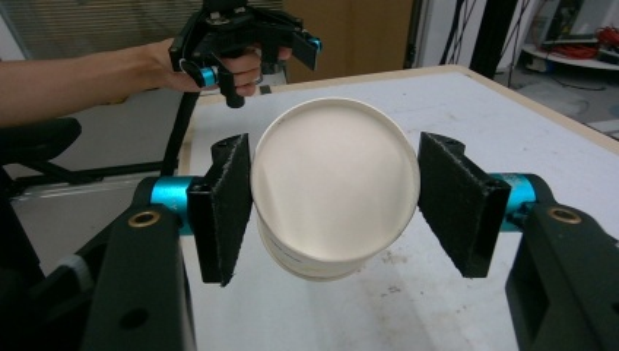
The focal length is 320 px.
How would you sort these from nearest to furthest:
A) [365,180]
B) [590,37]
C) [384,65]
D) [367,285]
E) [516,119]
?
[365,180], [367,285], [516,119], [384,65], [590,37]

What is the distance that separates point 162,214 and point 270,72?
7.541ft

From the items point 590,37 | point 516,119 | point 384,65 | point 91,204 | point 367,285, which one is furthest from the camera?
point 590,37

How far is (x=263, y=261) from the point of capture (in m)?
0.272

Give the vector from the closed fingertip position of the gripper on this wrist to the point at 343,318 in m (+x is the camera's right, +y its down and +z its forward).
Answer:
(0.016, 0.097, 0.116)

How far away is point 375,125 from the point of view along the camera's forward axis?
0.348ft

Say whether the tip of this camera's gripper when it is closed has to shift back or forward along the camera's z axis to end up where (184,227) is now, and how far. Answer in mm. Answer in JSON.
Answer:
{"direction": "back", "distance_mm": 32}

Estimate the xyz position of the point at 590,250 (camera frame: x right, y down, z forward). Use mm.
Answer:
(53, 14, 59)

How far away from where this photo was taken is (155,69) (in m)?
0.369

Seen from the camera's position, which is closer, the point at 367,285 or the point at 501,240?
the point at 367,285

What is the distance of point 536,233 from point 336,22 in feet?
6.323

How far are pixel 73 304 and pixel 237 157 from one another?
1.97 inches

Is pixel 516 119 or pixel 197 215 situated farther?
pixel 516 119

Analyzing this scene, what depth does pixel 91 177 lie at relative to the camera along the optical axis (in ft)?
4.679

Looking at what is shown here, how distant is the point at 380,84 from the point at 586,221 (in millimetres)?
553

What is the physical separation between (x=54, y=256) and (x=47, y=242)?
10.2 centimetres

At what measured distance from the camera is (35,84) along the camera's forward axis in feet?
1.167

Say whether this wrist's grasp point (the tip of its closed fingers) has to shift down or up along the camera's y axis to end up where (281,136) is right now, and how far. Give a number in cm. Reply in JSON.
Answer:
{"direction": "up", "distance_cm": 1.9}

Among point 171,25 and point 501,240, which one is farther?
point 171,25

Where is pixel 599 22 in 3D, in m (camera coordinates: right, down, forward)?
(2.288, -1.201, 2.497)

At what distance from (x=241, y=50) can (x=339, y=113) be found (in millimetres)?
274

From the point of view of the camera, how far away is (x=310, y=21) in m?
1.764

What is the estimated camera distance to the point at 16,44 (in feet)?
6.317

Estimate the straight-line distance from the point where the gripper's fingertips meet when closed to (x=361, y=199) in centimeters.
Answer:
1.5

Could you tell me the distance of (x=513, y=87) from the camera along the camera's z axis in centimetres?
230.6

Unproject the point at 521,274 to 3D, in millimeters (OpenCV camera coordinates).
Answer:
(49, 23, 72)

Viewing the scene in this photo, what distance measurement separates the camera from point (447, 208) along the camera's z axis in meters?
0.090
